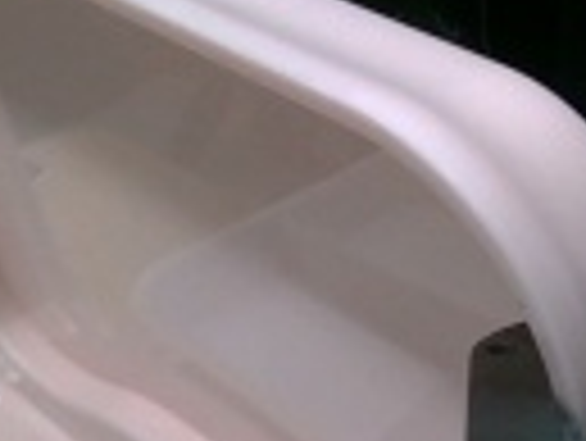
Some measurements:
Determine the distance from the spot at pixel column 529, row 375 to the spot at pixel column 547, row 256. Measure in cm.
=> 1.2
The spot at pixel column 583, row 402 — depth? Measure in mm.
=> 87
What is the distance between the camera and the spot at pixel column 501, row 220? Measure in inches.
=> 3.4
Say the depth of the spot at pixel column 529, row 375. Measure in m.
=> 0.092
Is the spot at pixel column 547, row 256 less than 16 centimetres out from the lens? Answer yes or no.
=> yes
